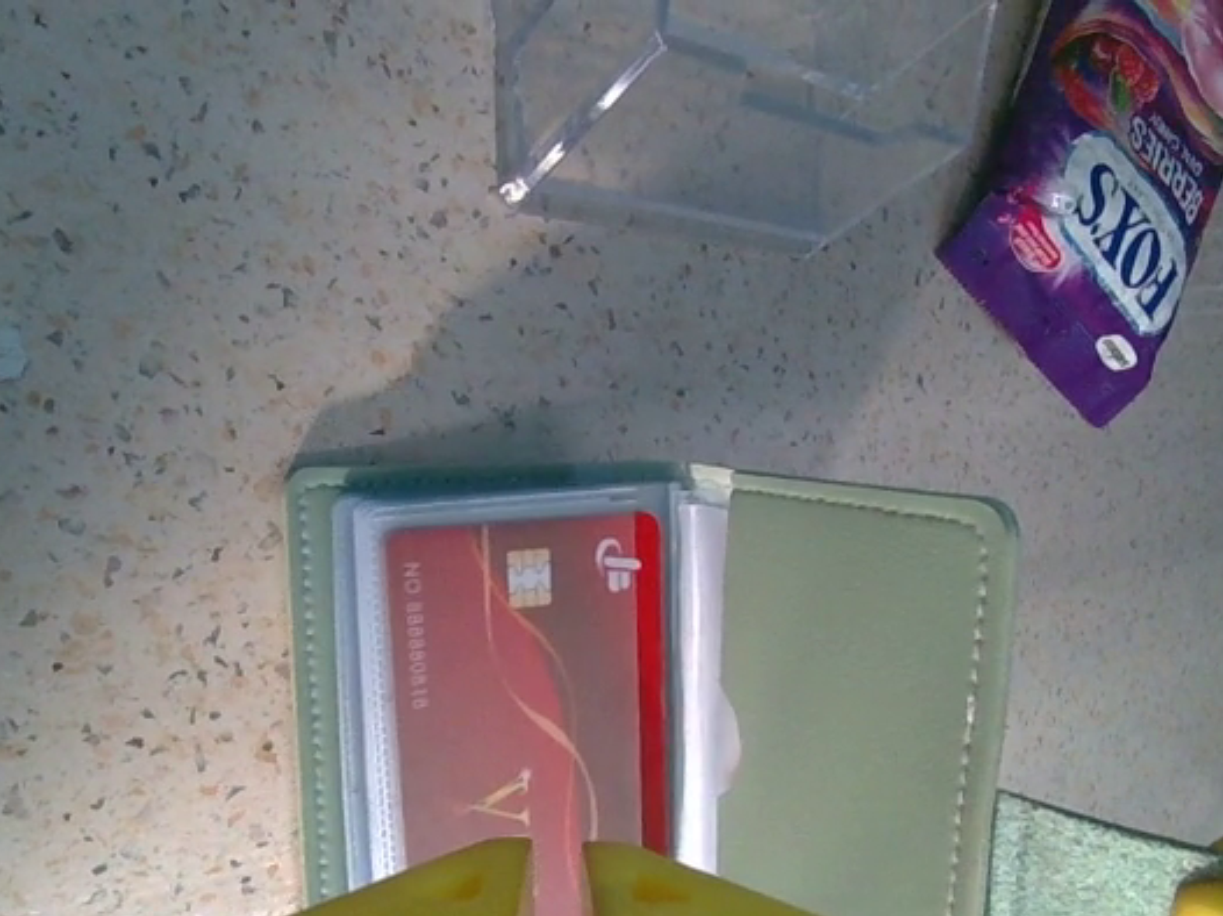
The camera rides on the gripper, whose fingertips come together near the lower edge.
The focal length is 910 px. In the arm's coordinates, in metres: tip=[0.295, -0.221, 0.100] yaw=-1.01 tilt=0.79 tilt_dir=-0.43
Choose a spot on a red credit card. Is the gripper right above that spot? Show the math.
Red credit card: at (524, 700)
Going straight down, the gripper lands at: (241, 719)
Offset right in the image ≈ 0.047 m
Offset up in the image ≈ 0.001 m
Image right, in the arm's axes = (cos(yaw), sin(yaw)) = (cos(-1.01), sin(-1.01)) = (0.532, -0.847)
Image up, in the arm's axes = (-sin(yaw), cos(yaw)) = (0.847, 0.532)
Move = offset right * image right + offset up * image up = 0.047 * (0.532, -0.847) + 0.001 * (0.847, 0.532) = (0.026, -0.039) m
New position = tip + move = (0.295, -0.221) + (0.026, -0.039) = (0.321, -0.260) m
Distance to move = sqrt(0.026^2 + (-0.039)^2) = 0.047 m
Lined up (within 0.02 m)? 0.047 >= 0.02, so no
